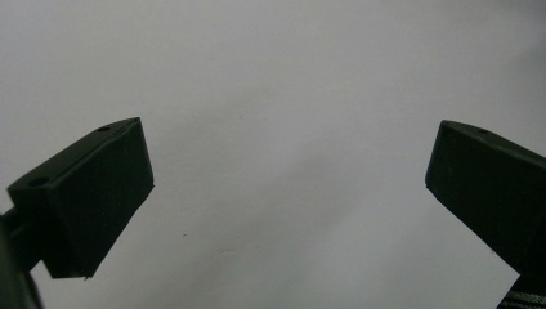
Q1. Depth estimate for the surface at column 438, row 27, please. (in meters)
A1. It's about 0.259 m away.

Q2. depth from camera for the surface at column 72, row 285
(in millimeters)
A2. Approximately 134 mm.

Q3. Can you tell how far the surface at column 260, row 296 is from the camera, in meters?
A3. Roughly 0.138 m.

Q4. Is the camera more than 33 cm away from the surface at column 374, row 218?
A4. No

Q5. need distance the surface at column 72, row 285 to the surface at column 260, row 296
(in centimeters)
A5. It comes to 9.2 cm.

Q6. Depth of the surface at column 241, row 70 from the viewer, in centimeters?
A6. Estimated at 21.5 cm.

